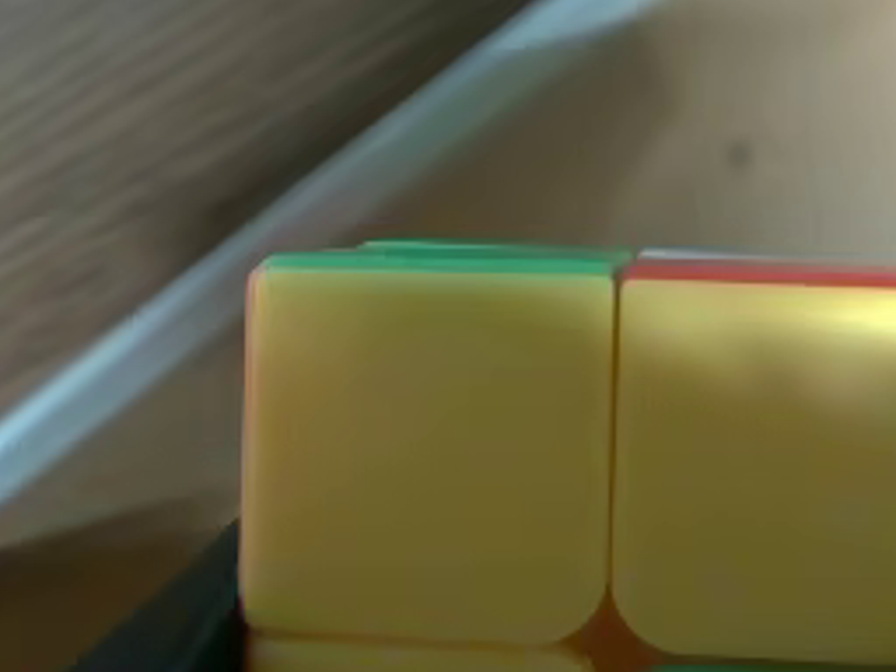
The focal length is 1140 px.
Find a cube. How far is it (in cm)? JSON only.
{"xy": [803, 470], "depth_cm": 7.5}
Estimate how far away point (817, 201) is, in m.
0.211
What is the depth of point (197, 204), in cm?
23.2
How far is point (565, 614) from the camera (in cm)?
7.5
